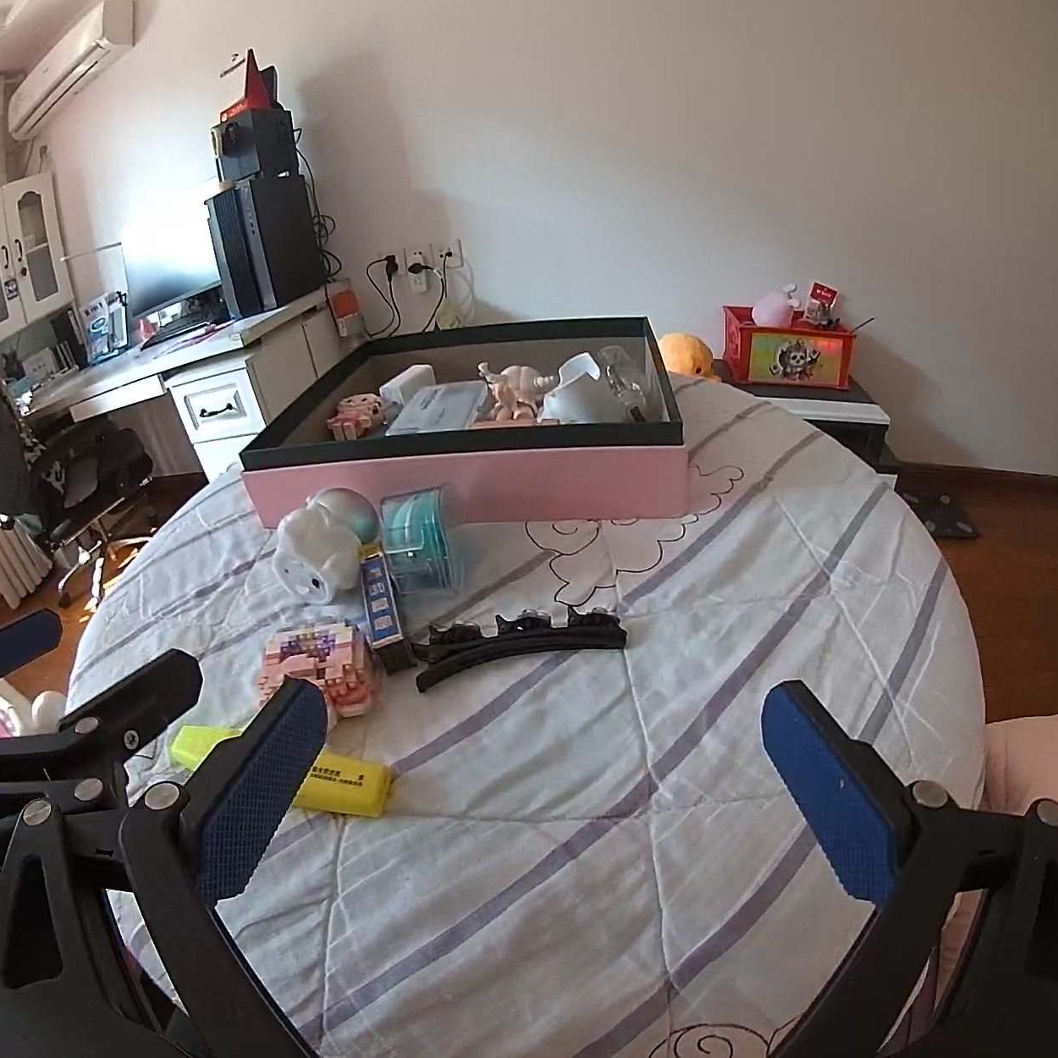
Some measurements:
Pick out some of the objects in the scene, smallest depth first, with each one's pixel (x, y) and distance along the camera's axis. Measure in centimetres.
- yellow highlighter: [333, 783], 16.4 cm
- pink toy block: [335, 658], 20.1 cm
- black hair clip: [455, 648], 21.9 cm
- white toy figurine: [316, 557], 23.8 cm
- pink storage box: [633, 471], 27.8 cm
- white toy figurine: [518, 392], 38.1 cm
- black computer tower: [268, 255], 104.2 cm
- orange plush toy: [685, 354], 112.6 cm
- red toy box: [798, 355], 114.4 cm
- computer monitor: [169, 256], 118.0 cm

